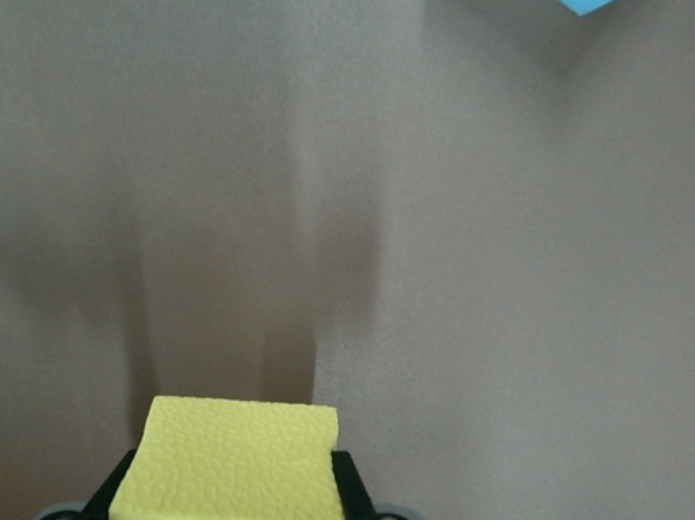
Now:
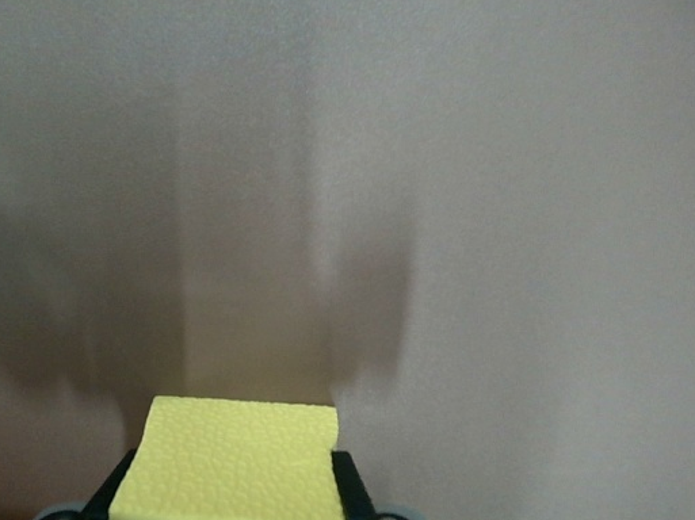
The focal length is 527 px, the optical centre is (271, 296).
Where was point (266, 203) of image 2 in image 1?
[217, 313]
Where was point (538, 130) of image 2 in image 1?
[433, 240]
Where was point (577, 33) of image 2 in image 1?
[455, 164]
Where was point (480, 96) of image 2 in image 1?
[382, 218]
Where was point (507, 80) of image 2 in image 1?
[402, 204]
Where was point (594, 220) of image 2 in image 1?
[489, 306]
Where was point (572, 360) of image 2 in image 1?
[486, 420]
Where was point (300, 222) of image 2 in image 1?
[246, 326]
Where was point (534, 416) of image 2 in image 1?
[460, 467]
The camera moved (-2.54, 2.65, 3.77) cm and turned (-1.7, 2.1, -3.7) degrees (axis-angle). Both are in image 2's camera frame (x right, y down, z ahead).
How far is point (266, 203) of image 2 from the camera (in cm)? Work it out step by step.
Same point in image 1: (217, 313)
Lens distortion: small
Without the rotation = (217, 313) rotated by (1.7, -2.1, 3.7) degrees = (197, 293)
Parallax in y = 293 - 203 = 90 px
Pixels from centre = 293 - 296 = -3 px
Depth = (focal length * move down - pixels from centre * move ahead) / parallax = (527 * 2.65 - (-3) * 3.77) / 90 = (1396.55 - (-11.31)) / 90 = 1407.86 / 90 = 15.6 cm
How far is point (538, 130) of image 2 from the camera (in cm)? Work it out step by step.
Same point in image 1: (433, 240)
Lens distortion: small
Without the rotation = (433, 240) rotated by (1.7, -2.1, 3.7) degrees = (416, 235)
Parallax in x = 416 - 538 = -122 px
Pixels from centre = 416 - 271 = 145 px
Depth = (focal length * move right - pixels from centre * move ahead) / parallax = (527 * (-2.54) - 145 * 3.77) / (-122) = (-1338.58 - 546.65) / (-122) = -1885.23 / (-122) = 15.5 cm
